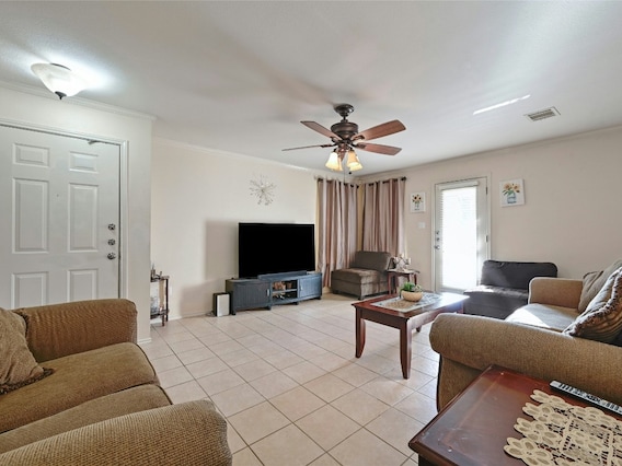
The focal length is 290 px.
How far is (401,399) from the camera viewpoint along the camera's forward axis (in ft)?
6.69

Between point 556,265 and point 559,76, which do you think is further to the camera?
point 556,265

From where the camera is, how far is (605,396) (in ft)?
3.47

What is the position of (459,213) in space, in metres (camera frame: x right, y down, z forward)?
(2.41, -0.31, 4.74)

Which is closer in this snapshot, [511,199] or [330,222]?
[511,199]

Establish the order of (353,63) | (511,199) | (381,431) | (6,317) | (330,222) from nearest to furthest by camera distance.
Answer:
(6,317)
(381,431)
(353,63)
(511,199)
(330,222)

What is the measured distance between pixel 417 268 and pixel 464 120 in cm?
280

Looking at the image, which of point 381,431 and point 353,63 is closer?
point 381,431

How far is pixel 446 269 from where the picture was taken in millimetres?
4883

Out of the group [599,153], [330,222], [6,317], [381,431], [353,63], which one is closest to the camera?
[6,317]

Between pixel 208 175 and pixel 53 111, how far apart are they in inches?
72.5

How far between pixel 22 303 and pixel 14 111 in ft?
5.38

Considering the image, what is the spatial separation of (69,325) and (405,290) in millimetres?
2645

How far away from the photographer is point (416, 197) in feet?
17.3

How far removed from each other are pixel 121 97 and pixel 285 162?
2644 millimetres

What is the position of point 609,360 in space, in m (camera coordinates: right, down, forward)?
(1.11, 0.47, 1.09)

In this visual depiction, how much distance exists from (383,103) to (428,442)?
2.66 metres

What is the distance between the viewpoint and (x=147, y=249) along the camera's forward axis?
3015 mm

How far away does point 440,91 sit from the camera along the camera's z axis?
98.9 inches

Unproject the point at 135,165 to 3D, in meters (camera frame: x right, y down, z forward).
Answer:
(-1.82, -0.70, 2.97)

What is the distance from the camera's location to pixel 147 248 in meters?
3.01

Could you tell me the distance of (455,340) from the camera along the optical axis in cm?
146

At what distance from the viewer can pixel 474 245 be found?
15.0ft
